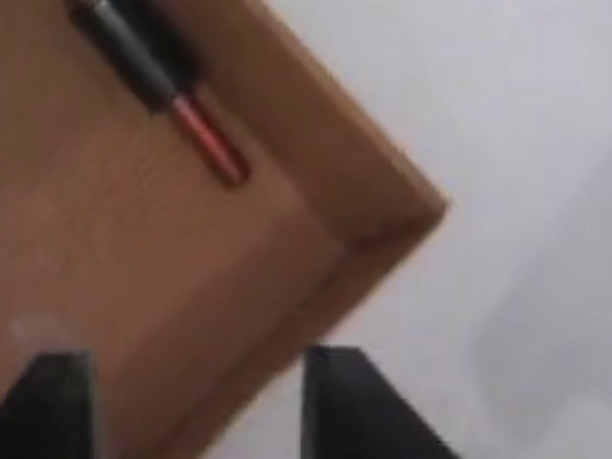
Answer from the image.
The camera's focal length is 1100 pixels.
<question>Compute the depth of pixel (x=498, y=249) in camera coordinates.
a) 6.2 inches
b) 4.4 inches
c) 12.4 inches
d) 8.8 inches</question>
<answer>c</answer>
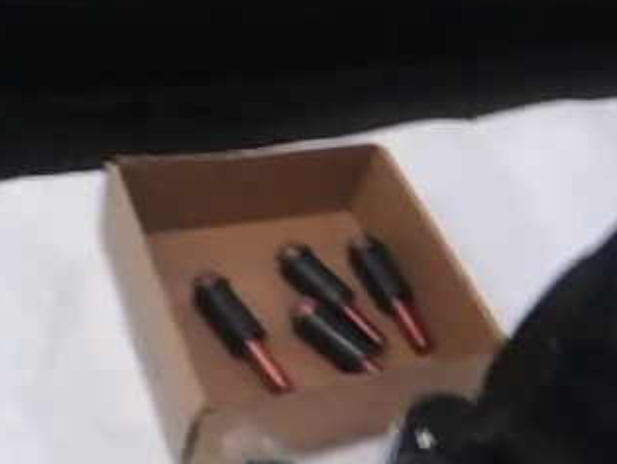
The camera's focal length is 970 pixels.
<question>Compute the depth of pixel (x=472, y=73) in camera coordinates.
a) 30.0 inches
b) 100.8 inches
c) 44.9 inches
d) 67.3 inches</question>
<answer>a</answer>
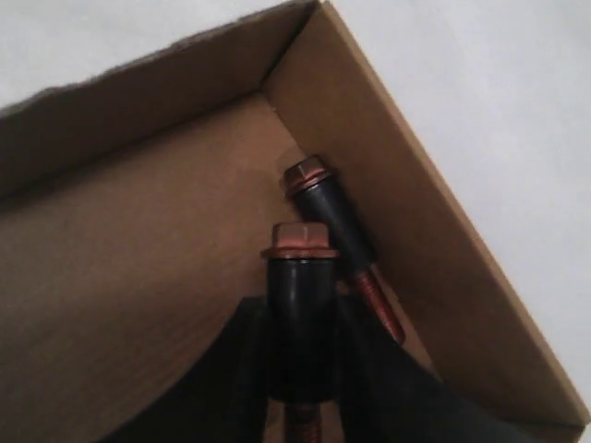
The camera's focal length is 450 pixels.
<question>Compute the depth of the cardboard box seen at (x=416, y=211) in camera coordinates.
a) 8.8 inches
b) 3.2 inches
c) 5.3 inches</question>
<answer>c</answer>
